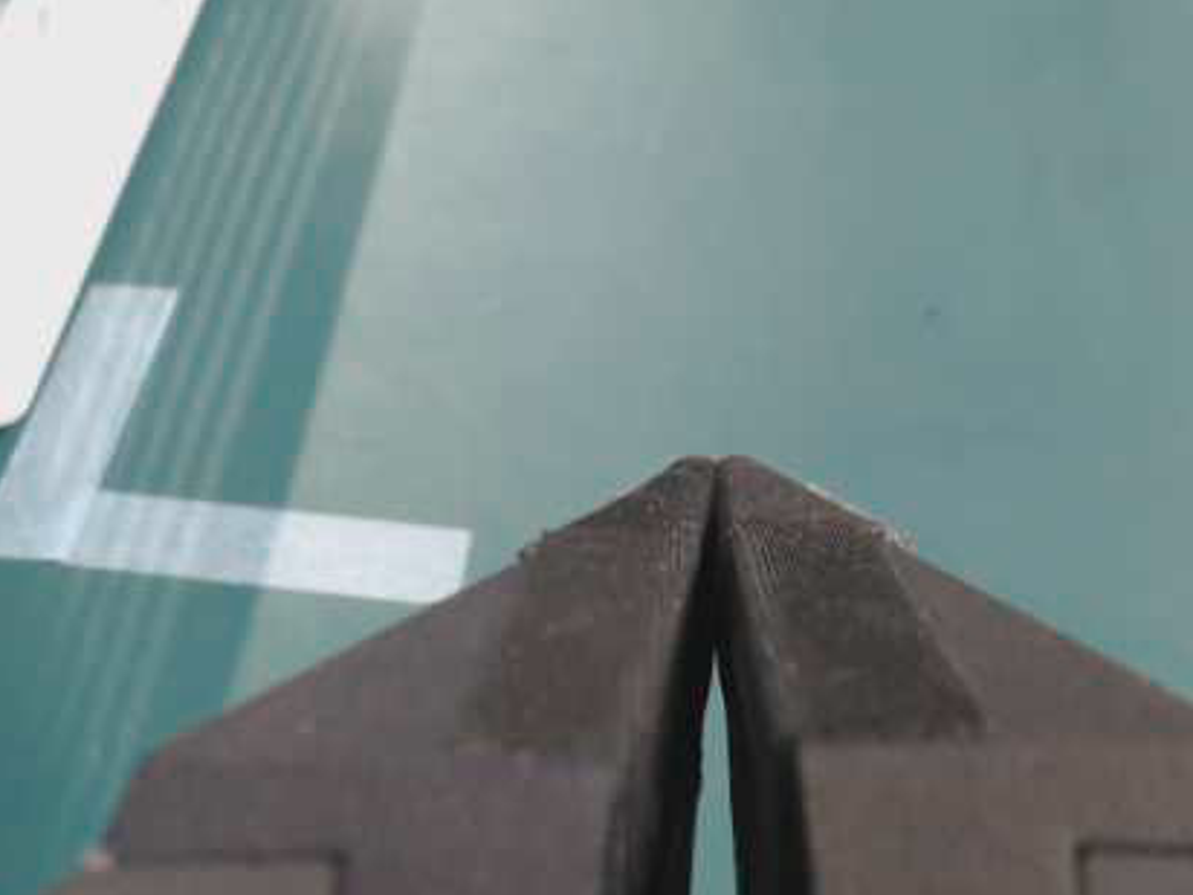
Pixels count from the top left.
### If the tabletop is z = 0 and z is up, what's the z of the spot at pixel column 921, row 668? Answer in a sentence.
Its height is 195 mm.

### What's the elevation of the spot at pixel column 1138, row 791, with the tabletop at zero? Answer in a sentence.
Its height is 207 mm.

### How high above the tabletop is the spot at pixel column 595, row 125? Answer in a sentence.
Its height is 0 mm.

